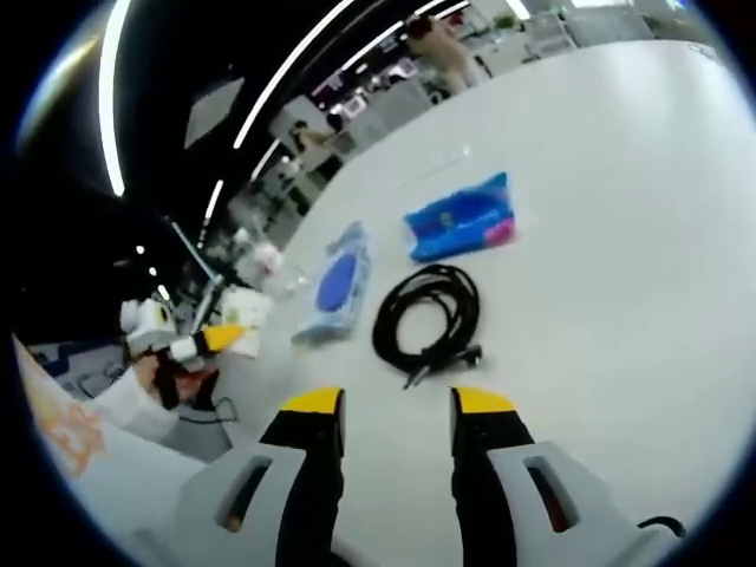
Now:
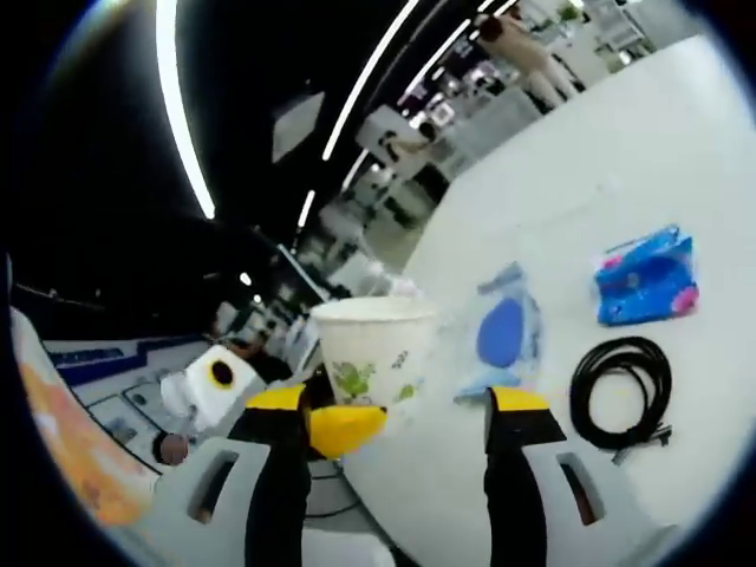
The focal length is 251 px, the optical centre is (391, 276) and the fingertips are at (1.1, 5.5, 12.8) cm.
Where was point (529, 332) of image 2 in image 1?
[356, 279]
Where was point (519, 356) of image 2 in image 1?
[345, 300]
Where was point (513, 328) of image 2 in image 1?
[345, 278]
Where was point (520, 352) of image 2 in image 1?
[347, 297]
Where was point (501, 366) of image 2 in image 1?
[331, 311]
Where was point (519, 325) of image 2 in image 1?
[350, 274]
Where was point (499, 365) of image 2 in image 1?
[329, 310]
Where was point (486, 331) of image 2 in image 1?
[325, 283]
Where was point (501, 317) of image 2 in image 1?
[339, 270]
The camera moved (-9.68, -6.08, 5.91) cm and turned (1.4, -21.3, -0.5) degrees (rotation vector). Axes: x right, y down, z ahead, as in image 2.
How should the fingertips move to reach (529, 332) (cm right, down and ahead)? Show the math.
Same point in image 1: (356, 279)
Lens distortion: too large to triangulate
Depth by eye ≈ 28.2 cm
Right of the camera ≈ 17.7 cm
Down from the camera ≈ 7.2 cm
Offset = (right, down, depth) - fingertips = (17.7, 7.2, 28.2) - (1.1, 5.5, 12.8) = (16.6, 1.7, 15.4) cm
Between the fingers? no
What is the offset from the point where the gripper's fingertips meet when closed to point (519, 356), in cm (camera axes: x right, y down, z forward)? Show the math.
Same point in image 1: (345, 300)
Lens distortion: too large to triangulate
Depth by eye ≈ 27.4 cm
Right of the camera ≈ 15.9 cm
Down from the camera ≈ 10.0 cm
Offset = (right, down, depth) - fingertips = (15.9, 10.0, 27.4) - (1.1, 5.5, 12.8) = (14.8, 4.5, 14.6) cm
Between the fingers? no
